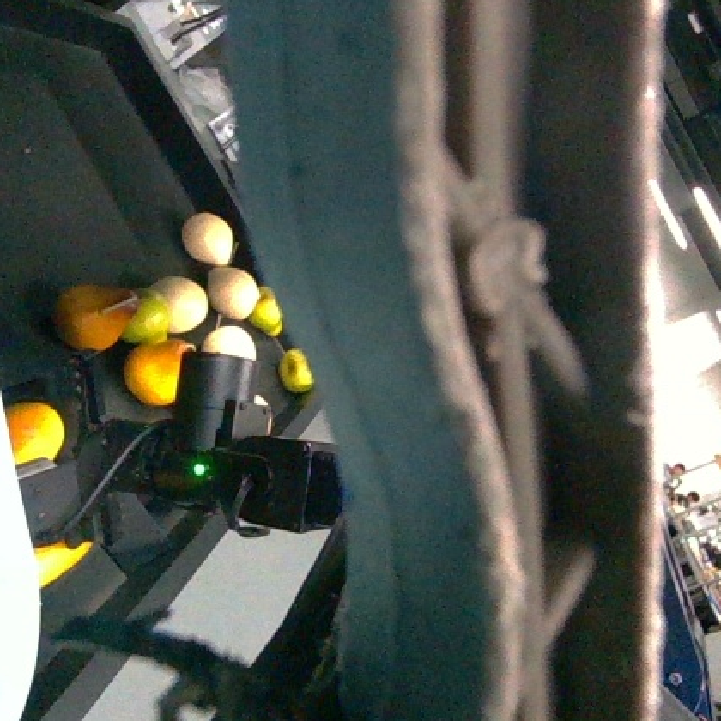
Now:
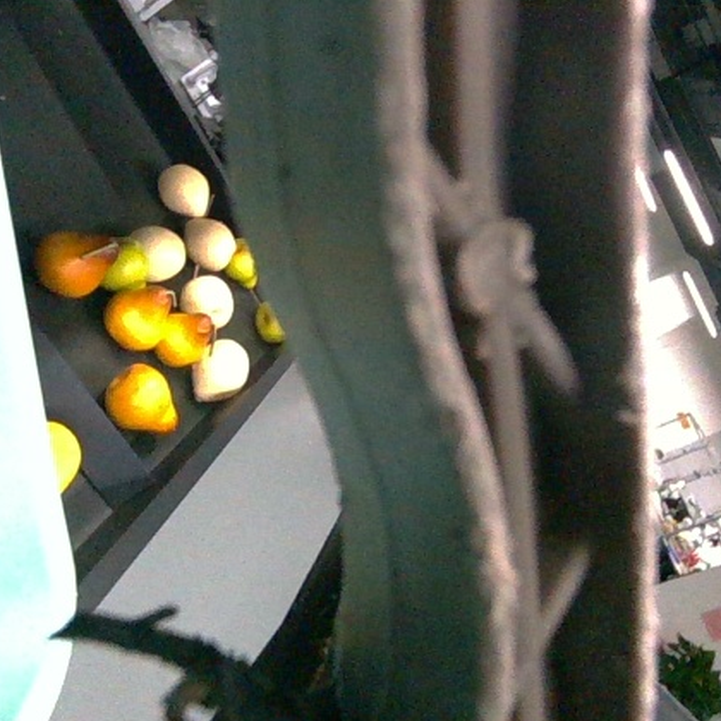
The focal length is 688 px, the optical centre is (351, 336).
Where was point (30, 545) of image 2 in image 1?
moved
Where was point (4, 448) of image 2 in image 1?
moved
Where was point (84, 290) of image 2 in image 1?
[104, 344]
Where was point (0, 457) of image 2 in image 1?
moved
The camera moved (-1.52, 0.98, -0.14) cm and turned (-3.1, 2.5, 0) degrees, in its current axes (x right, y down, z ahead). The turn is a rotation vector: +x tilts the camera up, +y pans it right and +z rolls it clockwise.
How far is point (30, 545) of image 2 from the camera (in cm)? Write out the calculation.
Same point in image 1: it moved, so can't triangulate
Depth ≈ 21.4 cm
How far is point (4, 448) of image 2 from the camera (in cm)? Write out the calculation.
Same point in image 1: it moved, so can't triangulate
Depth ≈ 20.7 cm
